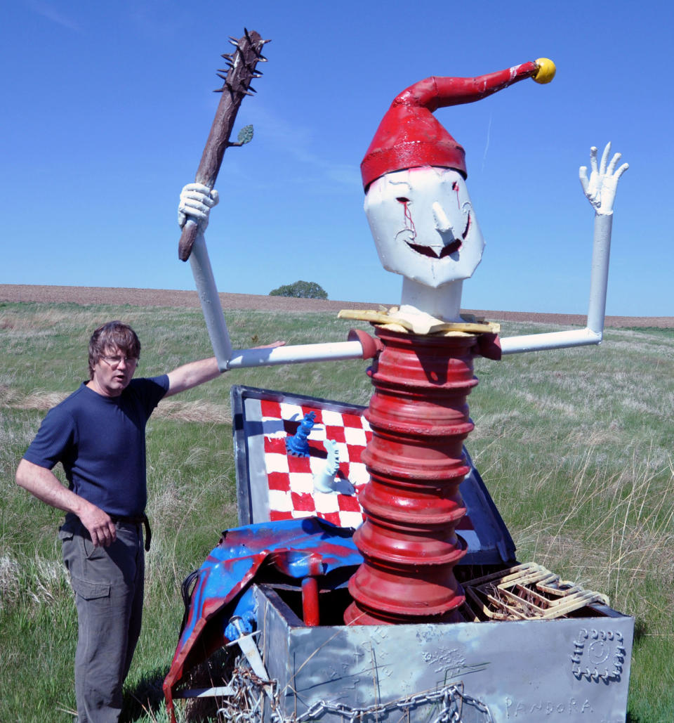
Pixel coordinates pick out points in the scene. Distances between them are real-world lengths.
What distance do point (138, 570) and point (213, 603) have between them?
1.92ft

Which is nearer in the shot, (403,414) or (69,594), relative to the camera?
(403,414)

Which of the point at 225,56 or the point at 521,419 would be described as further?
the point at 521,419

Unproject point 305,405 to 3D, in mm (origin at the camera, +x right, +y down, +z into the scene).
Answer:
(-164, 228, 3480)

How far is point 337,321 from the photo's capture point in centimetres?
2239

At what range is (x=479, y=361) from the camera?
1464cm

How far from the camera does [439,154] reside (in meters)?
2.19

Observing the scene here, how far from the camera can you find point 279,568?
2.38 meters

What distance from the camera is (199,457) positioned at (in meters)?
6.06

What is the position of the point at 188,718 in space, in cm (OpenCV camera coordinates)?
(-59, 141, 263)

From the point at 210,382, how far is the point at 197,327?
340 inches

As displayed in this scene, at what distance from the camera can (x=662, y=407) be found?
33.4ft

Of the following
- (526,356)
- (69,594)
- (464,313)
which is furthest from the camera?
(526,356)

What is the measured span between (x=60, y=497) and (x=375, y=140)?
1713 mm

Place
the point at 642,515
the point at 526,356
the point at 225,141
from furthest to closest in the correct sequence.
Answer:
the point at 526,356
the point at 642,515
the point at 225,141

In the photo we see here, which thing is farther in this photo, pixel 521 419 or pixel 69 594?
pixel 521 419

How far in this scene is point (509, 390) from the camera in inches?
431

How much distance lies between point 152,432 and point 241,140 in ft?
18.1

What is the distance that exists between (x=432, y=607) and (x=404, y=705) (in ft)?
1.05

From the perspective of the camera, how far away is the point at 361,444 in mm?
3455

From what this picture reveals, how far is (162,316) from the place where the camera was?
74.3 ft

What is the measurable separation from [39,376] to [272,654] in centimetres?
979

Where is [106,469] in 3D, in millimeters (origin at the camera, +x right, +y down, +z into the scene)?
(-910, 426, 2617)
